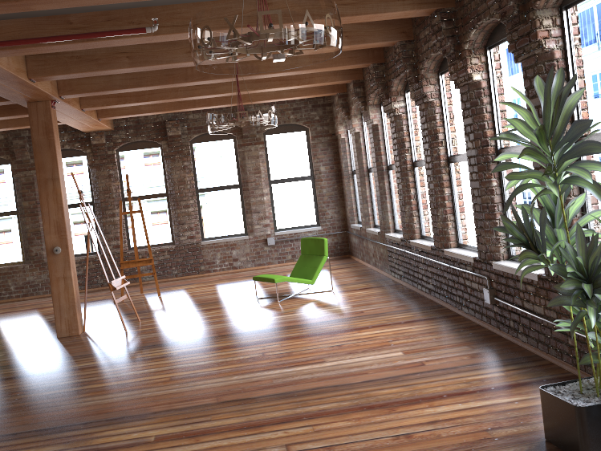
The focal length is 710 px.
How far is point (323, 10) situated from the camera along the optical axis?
3.46m

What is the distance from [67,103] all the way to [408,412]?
6816mm

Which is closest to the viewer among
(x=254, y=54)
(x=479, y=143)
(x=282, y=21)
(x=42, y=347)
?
(x=282, y=21)

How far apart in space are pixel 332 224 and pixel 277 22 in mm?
11252

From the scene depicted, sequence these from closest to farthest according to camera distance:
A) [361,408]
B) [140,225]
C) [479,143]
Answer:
[361,408]
[479,143]
[140,225]

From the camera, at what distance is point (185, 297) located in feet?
38.1

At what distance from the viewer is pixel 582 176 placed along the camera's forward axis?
356 cm

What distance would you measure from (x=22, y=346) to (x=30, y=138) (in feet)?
19.6

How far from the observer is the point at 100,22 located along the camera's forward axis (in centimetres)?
632

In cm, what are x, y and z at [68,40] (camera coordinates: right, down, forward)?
(-188, -150, 569)

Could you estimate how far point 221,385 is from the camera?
20.1 feet

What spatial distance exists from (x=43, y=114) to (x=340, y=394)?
581 centimetres

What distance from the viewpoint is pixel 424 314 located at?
8.08 meters

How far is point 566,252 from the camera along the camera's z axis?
3.76m

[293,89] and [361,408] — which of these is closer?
[361,408]

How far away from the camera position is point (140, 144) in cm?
1416

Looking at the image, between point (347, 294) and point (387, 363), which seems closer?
point (387, 363)

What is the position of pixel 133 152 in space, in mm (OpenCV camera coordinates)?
(-3346, -1457, 14179)

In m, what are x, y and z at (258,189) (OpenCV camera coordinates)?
(-0.84, -0.72, 14.32)

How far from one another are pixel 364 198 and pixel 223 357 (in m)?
6.03

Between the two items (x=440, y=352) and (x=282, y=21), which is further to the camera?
(x=440, y=352)

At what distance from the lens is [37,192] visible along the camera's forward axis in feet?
45.5

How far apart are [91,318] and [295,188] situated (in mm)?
5454
